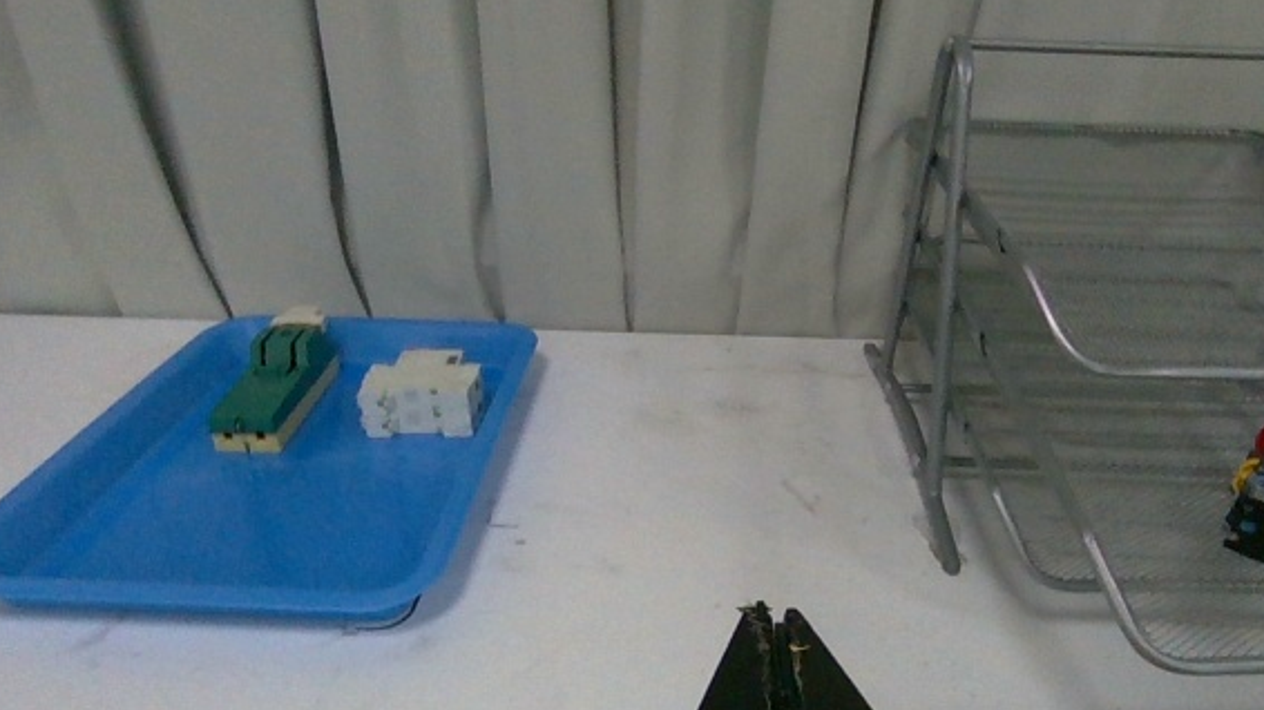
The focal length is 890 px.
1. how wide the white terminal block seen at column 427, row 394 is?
8.6 cm.
